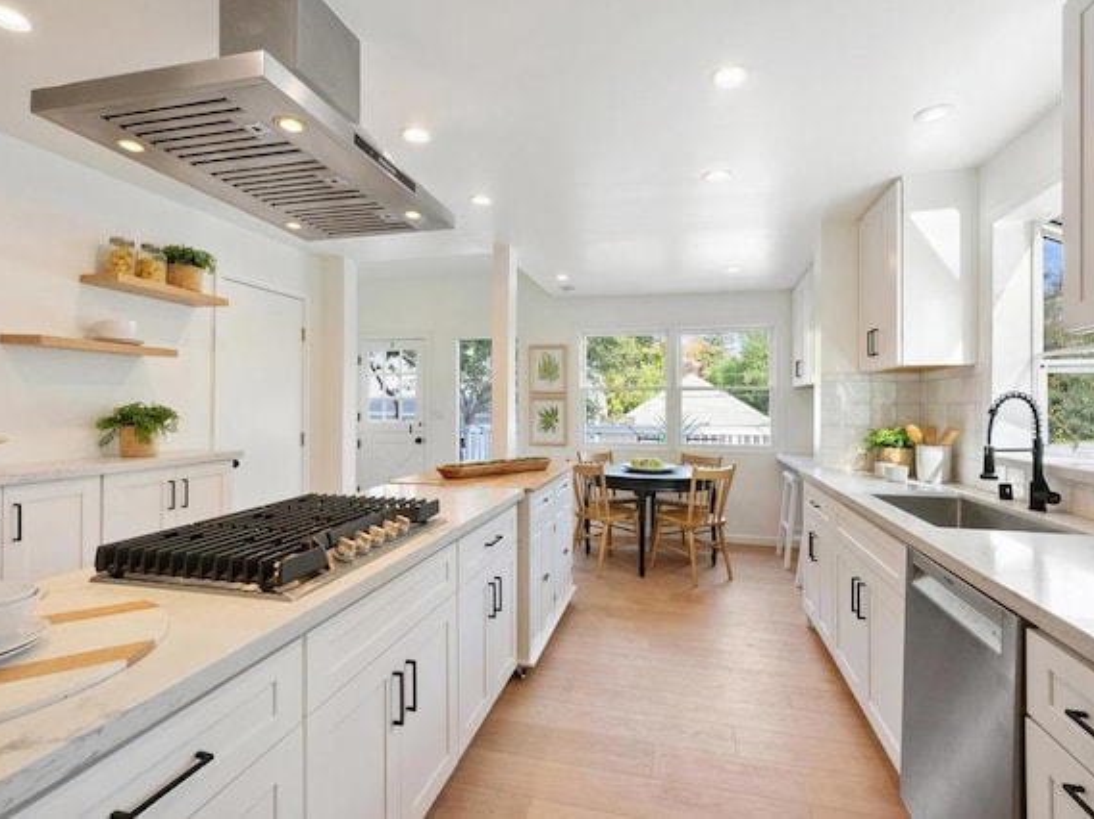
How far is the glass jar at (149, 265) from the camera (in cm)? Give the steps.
Edges: (151, 243), (151, 281)
Physical size: about 20.6 cm
Size in pixels = 281 - 243 = 38 px
Focal length: about 560 px
Distance from the camera = focal length * physical size / size in pixels = 560 * 20.6 / 38 = 303.6 cm
